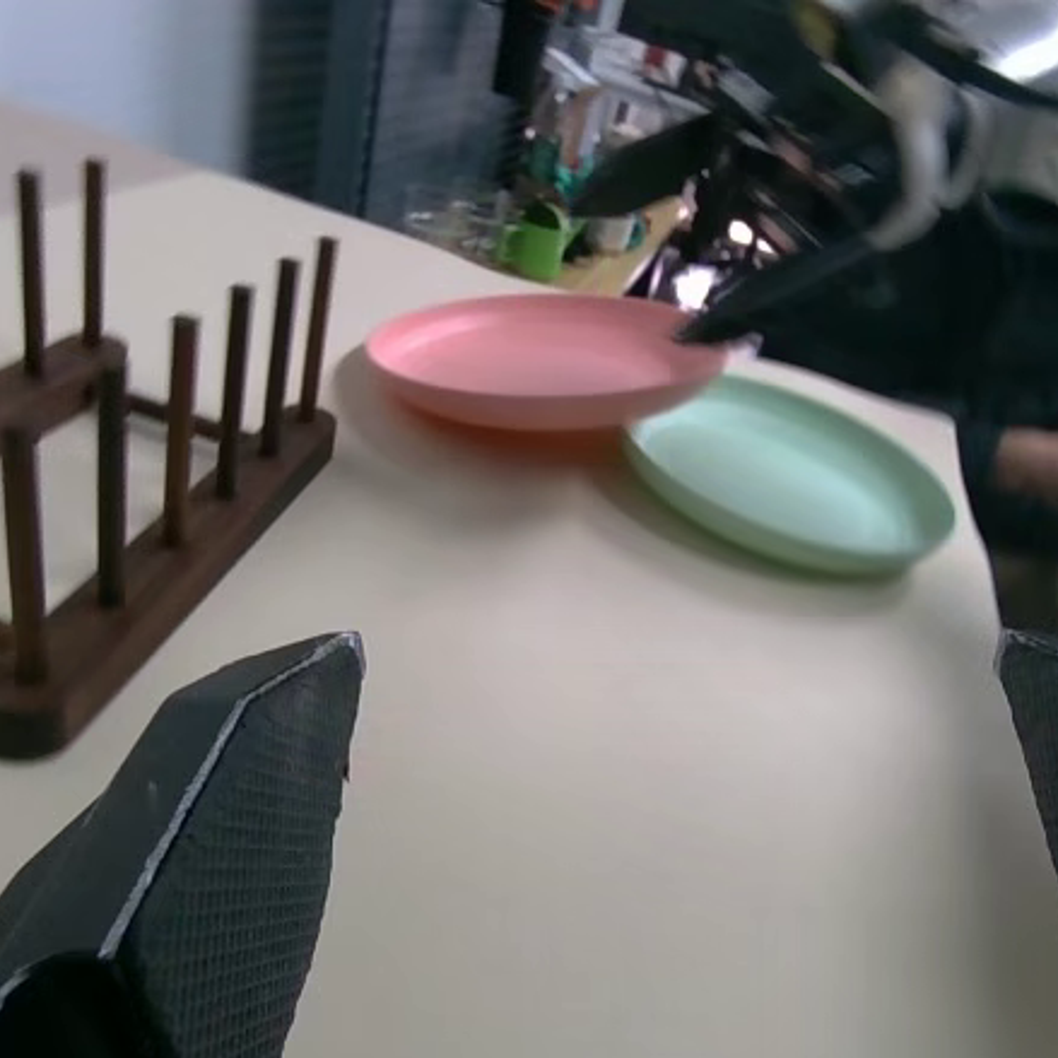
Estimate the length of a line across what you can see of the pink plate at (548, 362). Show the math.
Actual size: about 17.0 cm
Opposite edges: (374, 362), (724, 362)
Size in pixels = 724 - 374 = 350 px
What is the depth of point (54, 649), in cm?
26.2
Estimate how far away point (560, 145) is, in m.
1.360
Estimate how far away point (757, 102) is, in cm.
34.0
